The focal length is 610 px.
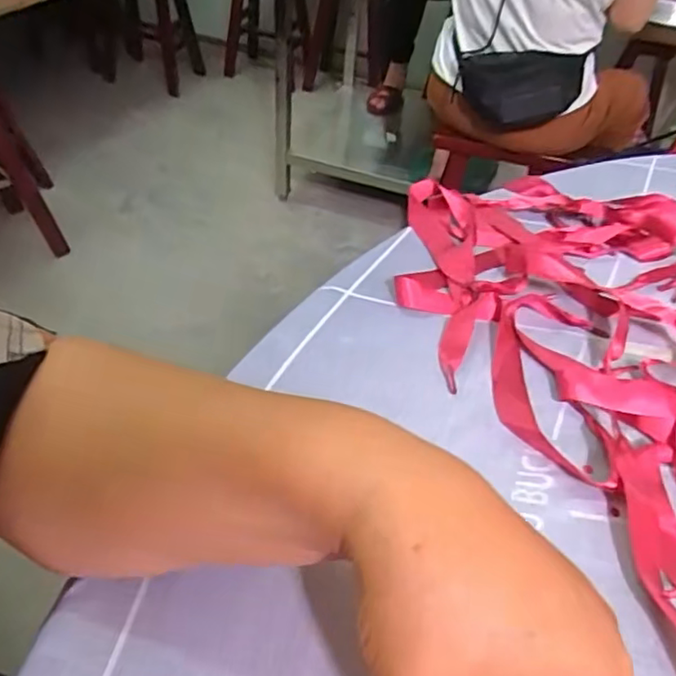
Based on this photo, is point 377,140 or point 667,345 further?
point 377,140

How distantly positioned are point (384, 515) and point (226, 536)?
0.256ft

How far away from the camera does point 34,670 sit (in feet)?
0.796

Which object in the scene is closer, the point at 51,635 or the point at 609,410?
the point at 51,635

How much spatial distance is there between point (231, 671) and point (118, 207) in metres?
2.003

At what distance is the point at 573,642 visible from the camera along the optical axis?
0.531 ft

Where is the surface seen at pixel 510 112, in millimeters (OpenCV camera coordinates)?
(387, -501, 1343)

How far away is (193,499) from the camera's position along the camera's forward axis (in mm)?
221

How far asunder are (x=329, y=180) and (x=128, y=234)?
0.736 metres

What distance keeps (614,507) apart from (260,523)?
19.9 centimetres

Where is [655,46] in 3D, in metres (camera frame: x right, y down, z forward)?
(1.185, -1.080, 2.221)

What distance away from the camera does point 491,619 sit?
0.162 meters

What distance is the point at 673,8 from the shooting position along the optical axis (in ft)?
5.183

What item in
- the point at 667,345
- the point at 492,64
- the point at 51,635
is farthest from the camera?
the point at 492,64

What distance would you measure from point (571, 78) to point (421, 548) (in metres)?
1.366

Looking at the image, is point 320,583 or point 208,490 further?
point 320,583

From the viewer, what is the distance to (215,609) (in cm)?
26.3

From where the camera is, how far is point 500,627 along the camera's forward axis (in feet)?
0.528

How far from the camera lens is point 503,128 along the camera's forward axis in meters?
1.395

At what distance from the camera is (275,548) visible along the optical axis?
22.5cm

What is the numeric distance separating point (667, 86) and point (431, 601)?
2744 millimetres

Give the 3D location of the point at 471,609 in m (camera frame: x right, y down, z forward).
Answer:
(0.037, 0.074, 0.162)

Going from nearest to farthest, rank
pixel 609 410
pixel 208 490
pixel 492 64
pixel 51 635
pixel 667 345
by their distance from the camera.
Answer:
pixel 208 490 → pixel 51 635 → pixel 609 410 → pixel 667 345 → pixel 492 64
